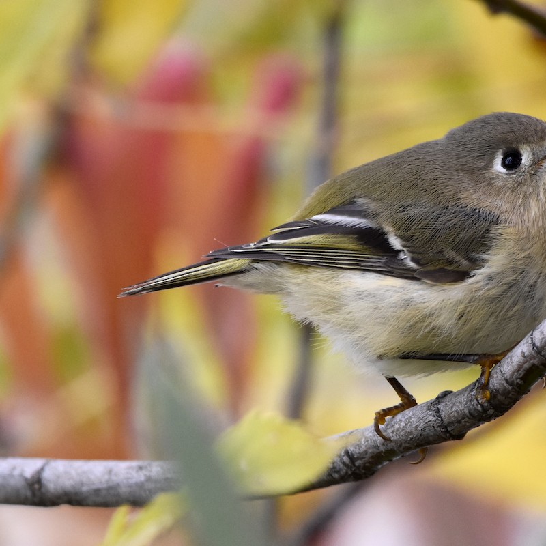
In the comparison between the green leaf at 274,454 and the spot at pixel 11,191, the closer to the camera is the green leaf at 274,454.
The spot at pixel 486,342 is at a depth of 36 cm.
The distance between the lens and the spot at pixel 532,65 is 36 cm.
Relative to the camera, the spot at pixel 521,373 sits at a depth of 27 cm.
